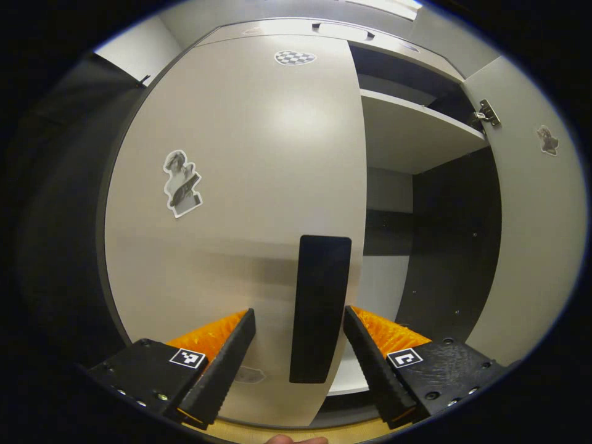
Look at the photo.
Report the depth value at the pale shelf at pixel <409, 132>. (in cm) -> 22.9 centimeters.
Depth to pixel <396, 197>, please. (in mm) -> 440 millimeters.
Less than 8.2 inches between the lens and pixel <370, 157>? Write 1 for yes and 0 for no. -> 0
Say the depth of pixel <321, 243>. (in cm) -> 10.3 centimeters.
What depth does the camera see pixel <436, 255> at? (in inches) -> 12.8 inches.
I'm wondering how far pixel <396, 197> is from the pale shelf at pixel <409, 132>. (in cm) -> 24.1 centimeters.
